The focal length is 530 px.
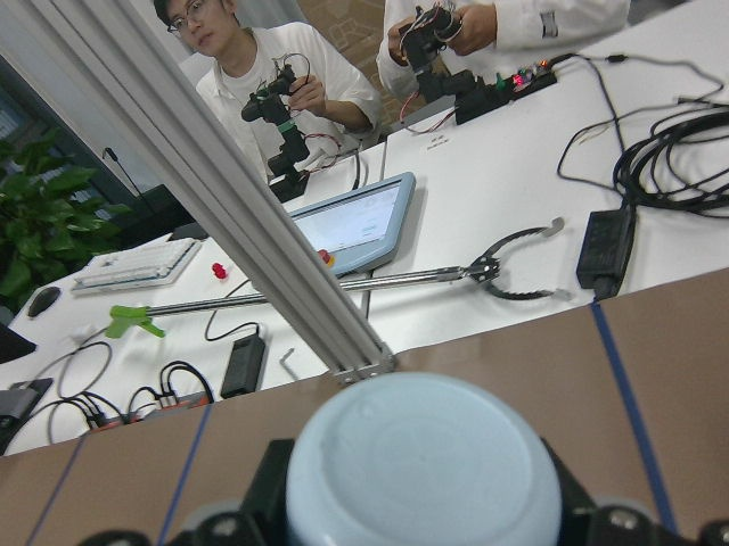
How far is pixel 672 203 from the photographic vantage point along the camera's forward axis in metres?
0.640

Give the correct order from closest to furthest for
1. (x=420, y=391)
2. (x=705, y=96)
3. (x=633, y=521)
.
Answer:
(x=633, y=521)
(x=420, y=391)
(x=705, y=96)

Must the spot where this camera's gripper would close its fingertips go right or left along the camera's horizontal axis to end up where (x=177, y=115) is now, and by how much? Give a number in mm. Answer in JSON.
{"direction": "left", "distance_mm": 149}

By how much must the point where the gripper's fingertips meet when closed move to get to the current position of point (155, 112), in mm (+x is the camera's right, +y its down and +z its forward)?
(-164, -174, 222)

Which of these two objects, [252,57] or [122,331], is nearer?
[122,331]

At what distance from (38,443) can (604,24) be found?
1441mm

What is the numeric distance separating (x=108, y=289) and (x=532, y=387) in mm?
1140

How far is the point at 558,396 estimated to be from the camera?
466 mm

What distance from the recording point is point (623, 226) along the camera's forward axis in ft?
2.069

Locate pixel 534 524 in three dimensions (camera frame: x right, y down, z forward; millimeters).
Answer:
(33, 50, 105)

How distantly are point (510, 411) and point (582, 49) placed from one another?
1066 millimetres

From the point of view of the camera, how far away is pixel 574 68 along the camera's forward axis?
981 mm

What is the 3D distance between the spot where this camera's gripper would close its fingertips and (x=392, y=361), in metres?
0.413

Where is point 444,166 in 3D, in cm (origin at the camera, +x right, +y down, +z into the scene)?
(14.2, -19.5, 97.0)

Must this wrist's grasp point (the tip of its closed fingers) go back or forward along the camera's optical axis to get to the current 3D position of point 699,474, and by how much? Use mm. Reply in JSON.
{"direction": "forward", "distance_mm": 213}

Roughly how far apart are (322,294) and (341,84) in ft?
3.671

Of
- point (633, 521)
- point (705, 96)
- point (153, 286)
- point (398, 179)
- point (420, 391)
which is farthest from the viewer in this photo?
point (153, 286)

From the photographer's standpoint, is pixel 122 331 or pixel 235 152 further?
pixel 122 331

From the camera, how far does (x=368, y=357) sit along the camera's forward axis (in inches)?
21.79

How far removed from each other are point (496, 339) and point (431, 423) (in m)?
0.431

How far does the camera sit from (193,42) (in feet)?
4.415

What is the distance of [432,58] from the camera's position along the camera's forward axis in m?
1.052

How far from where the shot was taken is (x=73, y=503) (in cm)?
68.7

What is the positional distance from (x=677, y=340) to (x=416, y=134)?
76.8cm

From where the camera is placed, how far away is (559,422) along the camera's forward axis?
44.9 centimetres

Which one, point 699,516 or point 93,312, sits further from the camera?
point 93,312

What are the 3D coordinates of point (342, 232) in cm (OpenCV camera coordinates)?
(-4.3, -7.0, 91.7)
